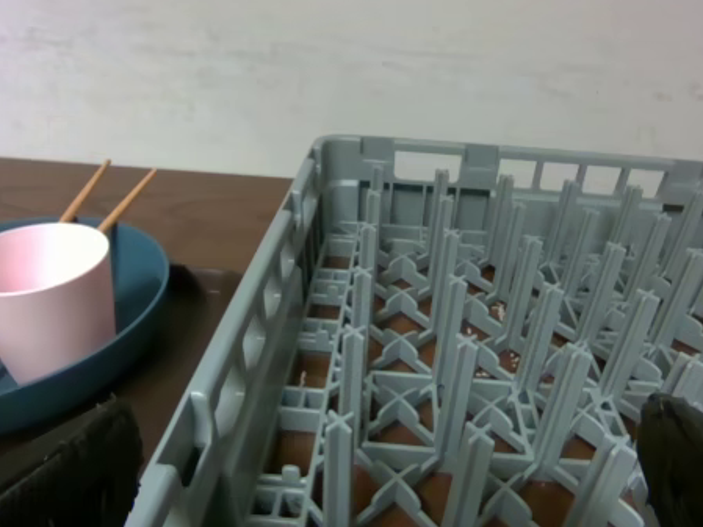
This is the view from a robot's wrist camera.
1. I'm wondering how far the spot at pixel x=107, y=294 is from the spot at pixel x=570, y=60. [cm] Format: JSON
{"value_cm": 49.1}
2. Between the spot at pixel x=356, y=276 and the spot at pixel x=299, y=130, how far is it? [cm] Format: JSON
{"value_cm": 34.9}
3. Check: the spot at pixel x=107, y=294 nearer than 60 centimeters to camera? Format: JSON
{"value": true}
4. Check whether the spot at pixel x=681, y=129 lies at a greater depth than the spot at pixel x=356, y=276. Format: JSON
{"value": true}
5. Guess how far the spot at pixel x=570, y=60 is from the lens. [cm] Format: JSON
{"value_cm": 52.0}
